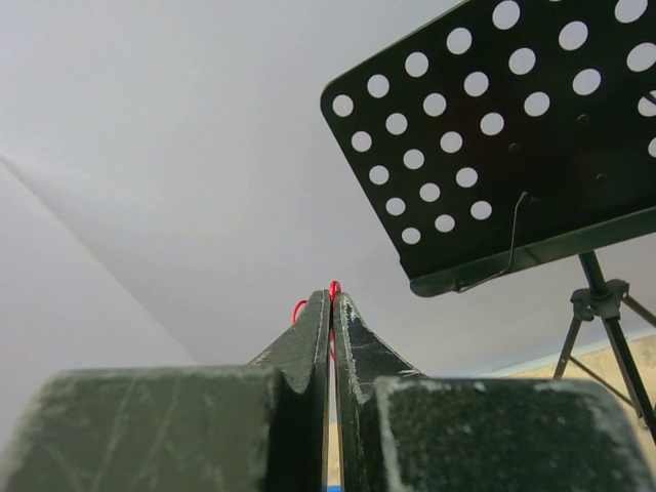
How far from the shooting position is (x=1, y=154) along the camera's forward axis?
0.770 metres

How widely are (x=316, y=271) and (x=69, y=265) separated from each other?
0.513m

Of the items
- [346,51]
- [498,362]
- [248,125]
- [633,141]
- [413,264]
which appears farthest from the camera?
[498,362]

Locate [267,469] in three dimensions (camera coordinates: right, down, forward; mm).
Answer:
(-6, 18, 33)

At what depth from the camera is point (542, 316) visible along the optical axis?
80.8cm

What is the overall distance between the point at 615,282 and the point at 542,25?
344mm

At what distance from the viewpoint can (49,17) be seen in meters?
0.627

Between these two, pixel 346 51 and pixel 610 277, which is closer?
pixel 346 51

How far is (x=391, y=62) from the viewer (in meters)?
0.395

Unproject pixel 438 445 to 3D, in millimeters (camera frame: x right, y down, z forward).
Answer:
(8, 14, 30)

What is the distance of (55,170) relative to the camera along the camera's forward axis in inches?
30.43

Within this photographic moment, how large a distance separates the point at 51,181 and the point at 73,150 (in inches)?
3.88

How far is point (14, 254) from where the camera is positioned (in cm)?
74.7

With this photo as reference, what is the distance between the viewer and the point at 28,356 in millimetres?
701

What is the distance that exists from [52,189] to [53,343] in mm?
305

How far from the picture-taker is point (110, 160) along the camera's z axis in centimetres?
74.7

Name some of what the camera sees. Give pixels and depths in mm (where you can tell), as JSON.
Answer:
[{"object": "black perforated metal music stand", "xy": [574, 185], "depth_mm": 409}, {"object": "hair-thin red wire", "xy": [333, 288]}]

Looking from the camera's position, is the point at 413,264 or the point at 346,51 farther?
the point at 346,51
